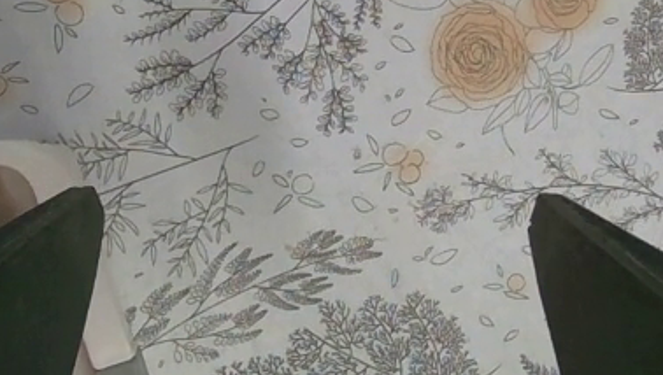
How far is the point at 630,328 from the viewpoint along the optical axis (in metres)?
0.105

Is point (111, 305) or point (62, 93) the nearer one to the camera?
point (111, 305)

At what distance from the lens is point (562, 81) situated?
0.295 metres

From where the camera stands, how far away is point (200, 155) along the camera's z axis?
279mm

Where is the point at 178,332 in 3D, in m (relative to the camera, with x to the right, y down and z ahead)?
(-0.057, 0.053, 0.288)

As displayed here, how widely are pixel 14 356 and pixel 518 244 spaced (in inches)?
8.91

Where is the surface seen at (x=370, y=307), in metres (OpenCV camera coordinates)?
(0.015, 0.046, 0.298)

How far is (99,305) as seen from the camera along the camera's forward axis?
198 mm

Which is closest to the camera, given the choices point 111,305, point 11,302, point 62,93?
point 11,302

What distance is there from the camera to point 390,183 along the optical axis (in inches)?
11.47

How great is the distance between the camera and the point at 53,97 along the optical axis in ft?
0.880

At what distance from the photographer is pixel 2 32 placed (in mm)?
262

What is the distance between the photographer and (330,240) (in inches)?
11.48

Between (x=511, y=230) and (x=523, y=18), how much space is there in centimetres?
8.4

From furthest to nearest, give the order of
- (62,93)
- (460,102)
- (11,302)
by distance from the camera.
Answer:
(460,102), (62,93), (11,302)

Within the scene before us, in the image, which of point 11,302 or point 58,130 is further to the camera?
point 58,130

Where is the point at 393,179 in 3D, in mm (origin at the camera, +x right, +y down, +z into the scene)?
(24, -4, 291)

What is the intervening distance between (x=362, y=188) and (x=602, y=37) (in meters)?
0.113

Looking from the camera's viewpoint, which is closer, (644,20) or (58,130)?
(58,130)

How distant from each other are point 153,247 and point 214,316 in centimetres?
3.5

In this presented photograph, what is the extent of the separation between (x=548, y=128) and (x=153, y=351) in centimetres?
17.4

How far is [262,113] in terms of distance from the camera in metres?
0.280

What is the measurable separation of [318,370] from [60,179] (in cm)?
14.4
